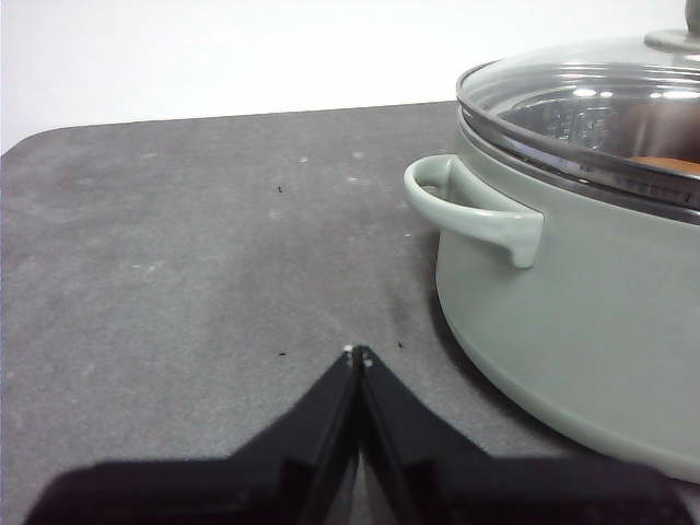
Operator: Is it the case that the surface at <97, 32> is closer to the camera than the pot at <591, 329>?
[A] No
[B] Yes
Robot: A
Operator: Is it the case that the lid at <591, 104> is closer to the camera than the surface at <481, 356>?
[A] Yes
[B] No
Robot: B
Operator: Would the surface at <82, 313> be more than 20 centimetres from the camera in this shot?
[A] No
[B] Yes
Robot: B
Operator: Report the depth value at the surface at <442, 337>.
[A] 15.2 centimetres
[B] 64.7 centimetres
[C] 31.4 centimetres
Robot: C
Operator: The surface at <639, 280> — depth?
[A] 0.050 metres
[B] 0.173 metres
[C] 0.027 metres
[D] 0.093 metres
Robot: B
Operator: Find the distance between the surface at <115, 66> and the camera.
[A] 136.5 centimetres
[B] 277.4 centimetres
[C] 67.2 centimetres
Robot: C
